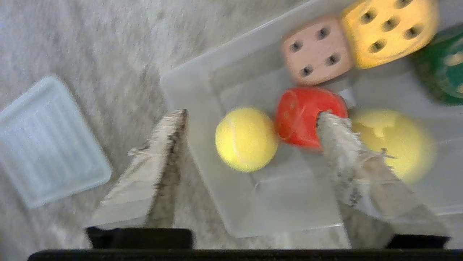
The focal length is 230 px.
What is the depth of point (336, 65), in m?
0.190
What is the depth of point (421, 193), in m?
0.239
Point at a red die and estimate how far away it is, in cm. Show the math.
Location: (303, 112)
Opposite edges: (303, 147), (319, 87)
Size in the image = √((319 − 303)² + (147 − 87)²) = 62 px
Physical size ≈ 5.7 cm
Depth = focal length × physical size / size in the image = 230 × 5.7 / 62 = 21.1 cm
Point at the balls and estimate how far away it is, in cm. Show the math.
Location: (246, 139)
Opposite edges: (223, 162), (269, 117)
Size in the image = √((269 − 223)² + (162 − 117)²) = 64 px
Physical size ≈ 6.5 cm
Depth = focal length × physical size / size in the image = 230 × 6.5 / 64 = 23.4 cm
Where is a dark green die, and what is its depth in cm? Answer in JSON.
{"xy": [445, 69], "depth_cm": 16.5}
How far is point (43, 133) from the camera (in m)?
0.435
